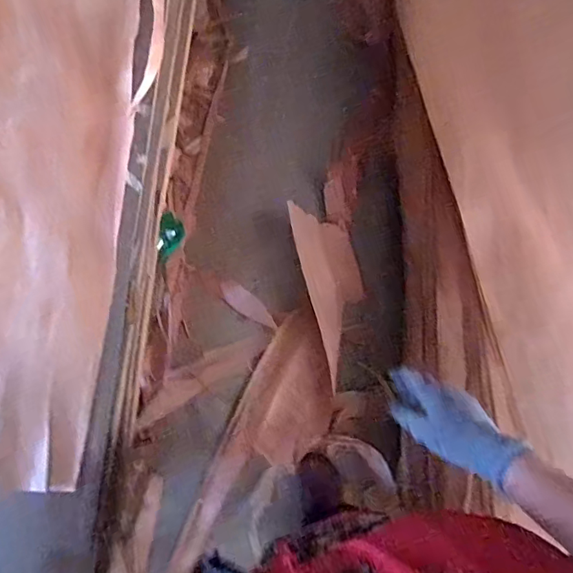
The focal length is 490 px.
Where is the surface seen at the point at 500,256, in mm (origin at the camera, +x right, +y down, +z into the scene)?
(455, -68, 1085)

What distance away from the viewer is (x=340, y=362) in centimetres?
127.9

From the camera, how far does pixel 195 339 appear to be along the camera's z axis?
1.33 metres

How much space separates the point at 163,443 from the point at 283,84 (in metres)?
1.12

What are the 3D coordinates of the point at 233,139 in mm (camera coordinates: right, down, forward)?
(-172, -475, 1538)

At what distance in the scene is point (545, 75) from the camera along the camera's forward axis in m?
1.17

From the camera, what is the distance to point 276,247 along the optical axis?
4.399ft

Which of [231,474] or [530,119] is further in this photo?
[231,474]

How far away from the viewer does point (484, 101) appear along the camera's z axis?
115.3 centimetres

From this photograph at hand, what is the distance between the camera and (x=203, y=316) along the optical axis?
1.34 meters

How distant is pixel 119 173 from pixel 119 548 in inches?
36.42

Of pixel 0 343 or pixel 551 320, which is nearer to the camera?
pixel 0 343

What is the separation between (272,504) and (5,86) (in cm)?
105.4

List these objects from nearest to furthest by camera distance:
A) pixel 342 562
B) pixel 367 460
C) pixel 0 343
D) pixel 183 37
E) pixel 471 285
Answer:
pixel 342 562 < pixel 0 343 < pixel 183 37 < pixel 471 285 < pixel 367 460

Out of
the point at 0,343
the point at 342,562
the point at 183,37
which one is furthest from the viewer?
the point at 183,37

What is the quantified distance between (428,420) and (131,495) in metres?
0.91

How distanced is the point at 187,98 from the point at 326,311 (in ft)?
2.64

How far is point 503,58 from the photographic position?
1.10 meters

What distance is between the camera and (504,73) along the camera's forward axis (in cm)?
110.7

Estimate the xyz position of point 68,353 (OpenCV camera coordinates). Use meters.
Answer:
(-0.247, 0.075, 0.555)

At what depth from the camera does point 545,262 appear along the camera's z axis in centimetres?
108.7

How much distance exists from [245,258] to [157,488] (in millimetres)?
606

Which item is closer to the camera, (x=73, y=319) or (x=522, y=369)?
(x=73, y=319)
